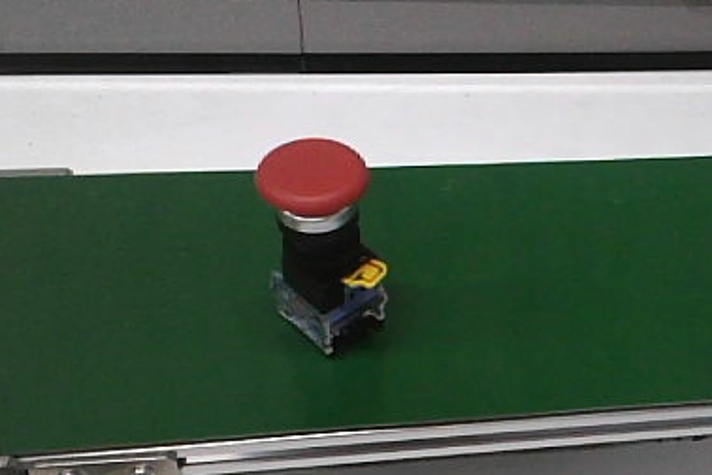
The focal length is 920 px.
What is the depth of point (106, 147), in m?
0.53
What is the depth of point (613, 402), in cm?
35.7
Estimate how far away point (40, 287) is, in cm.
37.1
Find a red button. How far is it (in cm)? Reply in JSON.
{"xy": [311, 178], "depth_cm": 31.5}
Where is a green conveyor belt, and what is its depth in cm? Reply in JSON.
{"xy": [76, 313], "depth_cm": 36.3}
